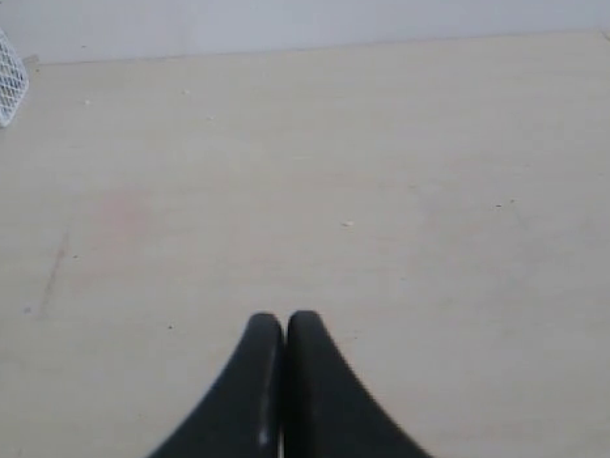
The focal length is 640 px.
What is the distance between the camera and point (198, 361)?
0.348 m

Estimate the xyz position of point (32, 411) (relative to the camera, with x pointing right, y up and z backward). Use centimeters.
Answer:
(-13.5, -9.0, -32.6)

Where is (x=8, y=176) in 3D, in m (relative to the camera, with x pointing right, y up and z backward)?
(-0.232, 0.042, -0.501)

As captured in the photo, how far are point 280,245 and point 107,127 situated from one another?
229mm

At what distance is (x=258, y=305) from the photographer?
38.0cm

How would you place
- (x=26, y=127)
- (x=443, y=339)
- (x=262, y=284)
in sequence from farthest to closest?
1. (x=26, y=127)
2. (x=262, y=284)
3. (x=443, y=339)

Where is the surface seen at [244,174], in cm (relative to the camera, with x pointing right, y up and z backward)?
(-4.7, 4.2, -49.1)

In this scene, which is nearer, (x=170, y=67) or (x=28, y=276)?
(x=28, y=276)

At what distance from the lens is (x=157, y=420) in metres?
0.320

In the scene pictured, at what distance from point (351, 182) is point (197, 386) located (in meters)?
0.203

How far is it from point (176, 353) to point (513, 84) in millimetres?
410

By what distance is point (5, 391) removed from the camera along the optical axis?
0.337m

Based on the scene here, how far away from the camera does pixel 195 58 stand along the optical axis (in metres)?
0.674

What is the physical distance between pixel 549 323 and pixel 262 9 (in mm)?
438

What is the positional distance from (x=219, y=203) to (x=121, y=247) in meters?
0.076

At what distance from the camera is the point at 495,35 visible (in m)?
0.687

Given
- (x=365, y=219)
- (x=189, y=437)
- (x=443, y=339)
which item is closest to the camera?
(x=189, y=437)

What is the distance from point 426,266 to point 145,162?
24.1 centimetres

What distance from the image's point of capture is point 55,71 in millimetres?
660

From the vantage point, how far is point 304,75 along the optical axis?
0.631m

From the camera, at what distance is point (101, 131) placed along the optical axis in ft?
1.816

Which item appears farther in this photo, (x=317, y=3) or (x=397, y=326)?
(x=317, y=3)

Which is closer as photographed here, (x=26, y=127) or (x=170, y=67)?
(x=26, y=127)
